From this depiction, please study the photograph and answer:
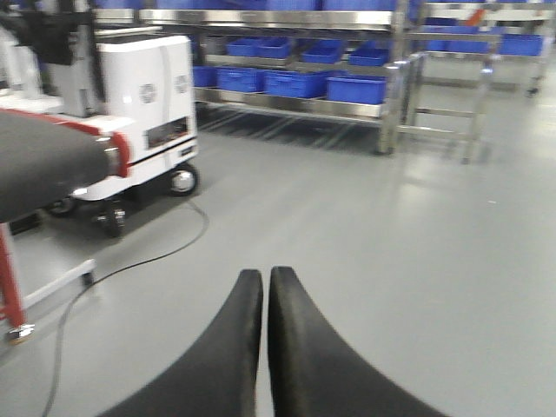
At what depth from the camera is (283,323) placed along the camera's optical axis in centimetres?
8.8

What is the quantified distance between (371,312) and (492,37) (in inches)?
73.62

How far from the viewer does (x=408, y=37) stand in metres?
2.595

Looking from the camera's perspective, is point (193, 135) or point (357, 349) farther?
point (193, 135)

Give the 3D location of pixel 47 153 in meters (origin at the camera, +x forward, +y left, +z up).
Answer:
(0.732, 0.375, 0.061)

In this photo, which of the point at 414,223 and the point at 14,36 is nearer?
the point at 14,36

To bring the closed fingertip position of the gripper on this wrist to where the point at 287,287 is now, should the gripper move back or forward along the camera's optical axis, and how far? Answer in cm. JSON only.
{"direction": "back", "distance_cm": 1.8}

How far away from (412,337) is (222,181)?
1.496 metres

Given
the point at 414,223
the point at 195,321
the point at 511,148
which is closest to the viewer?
the point at 195,321

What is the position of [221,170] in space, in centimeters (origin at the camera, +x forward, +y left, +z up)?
(274.4, 29.8, 11.8)

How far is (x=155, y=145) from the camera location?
6.855ft

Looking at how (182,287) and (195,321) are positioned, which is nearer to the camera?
(195,321)

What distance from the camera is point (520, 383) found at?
122.0cm

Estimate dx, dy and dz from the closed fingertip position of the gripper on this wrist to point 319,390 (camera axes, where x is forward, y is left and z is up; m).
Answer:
(-0.056, -0.007, 0.000)

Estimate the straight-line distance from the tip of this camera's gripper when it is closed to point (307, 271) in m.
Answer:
1.639

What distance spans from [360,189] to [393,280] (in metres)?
0.853

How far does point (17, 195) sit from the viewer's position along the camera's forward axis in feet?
2.090

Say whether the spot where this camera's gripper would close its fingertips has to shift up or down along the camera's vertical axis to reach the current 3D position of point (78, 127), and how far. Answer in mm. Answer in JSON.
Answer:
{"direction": "up", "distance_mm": 161}

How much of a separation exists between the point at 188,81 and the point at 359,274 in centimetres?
126.7

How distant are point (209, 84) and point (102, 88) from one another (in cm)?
159.8

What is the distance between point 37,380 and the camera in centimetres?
124.7

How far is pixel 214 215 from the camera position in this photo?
2.184 m

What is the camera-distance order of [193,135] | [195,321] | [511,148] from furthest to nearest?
[511,148], [193,135], [195,321]

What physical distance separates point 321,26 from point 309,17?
0.100 metres

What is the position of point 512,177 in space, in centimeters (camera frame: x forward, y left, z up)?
(256.2, -144.5, 6.8)

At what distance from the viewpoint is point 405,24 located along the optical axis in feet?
8.494

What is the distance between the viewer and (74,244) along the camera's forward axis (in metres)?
1.946
